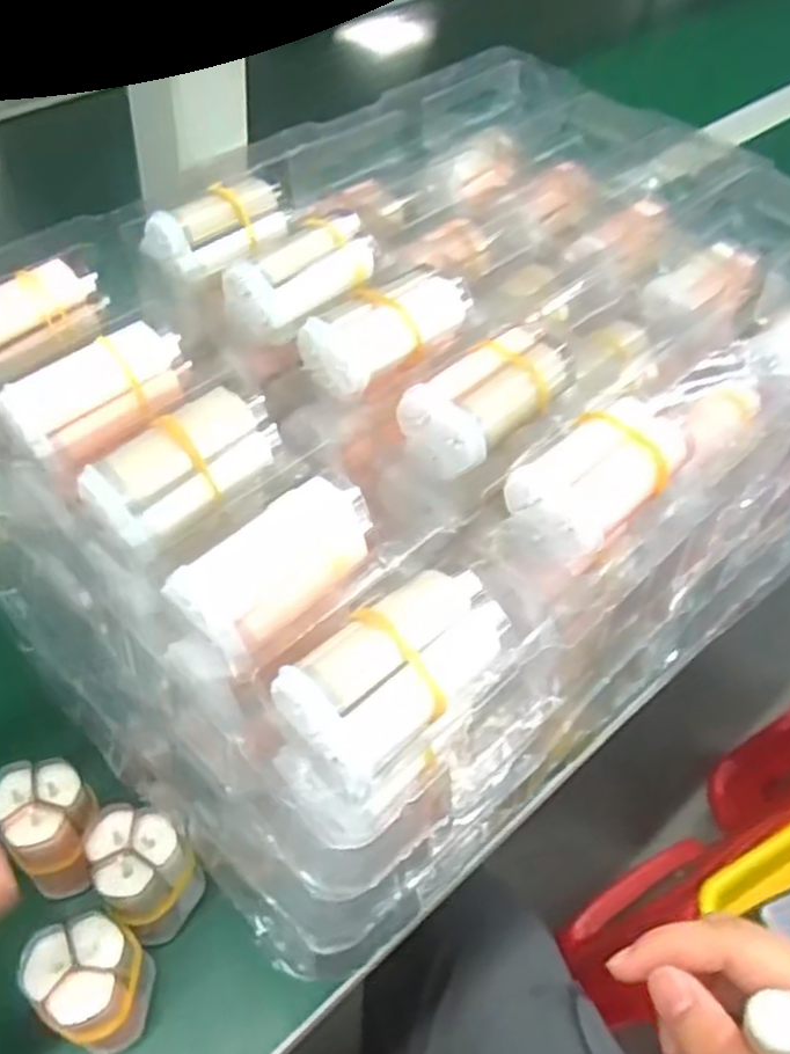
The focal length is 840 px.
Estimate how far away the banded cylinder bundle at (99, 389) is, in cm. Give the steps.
Endpoints: (6, 429), (179, 344)
Real span ≈ 7.1 cm
Apparent span = √((179 - 6)² + (429 - 344)²) = 193 px
Distance = focal length × real span / apparent span = 840 × 7.1 / 193 = 30.9 cm
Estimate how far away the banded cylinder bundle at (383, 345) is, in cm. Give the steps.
Endpoints: (302, 367), (471, 302)
Real span ≈ 7.2 cm
Apparent span = √((471 - 302)² + (367 - 302)²) = 181 px
Distance = focal length × real span / apparent span = 840 × 7.2 / 181 = 33.4 cm
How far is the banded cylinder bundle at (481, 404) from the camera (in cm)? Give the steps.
Endpoints: (406, 451), (561, 353)
Real span ≈ 6.9 cm
Apparent span = √((561 - 406)² + (451 - 353)²) = 183 px
Distance = focal length × real span / apparent span = 840 × 6.9 / 183 = 31.7 cm
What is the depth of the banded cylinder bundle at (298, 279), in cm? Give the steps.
Endpoints: (228, 325), (370, 238)
Real span ≈ 7.0 cm
Apparent span = √((370 - 228)² + (325 - 238)²) = 167 px
Distance = focal length × real span / apparent span = 840 × 7.0 / 167 = 35.2 cm
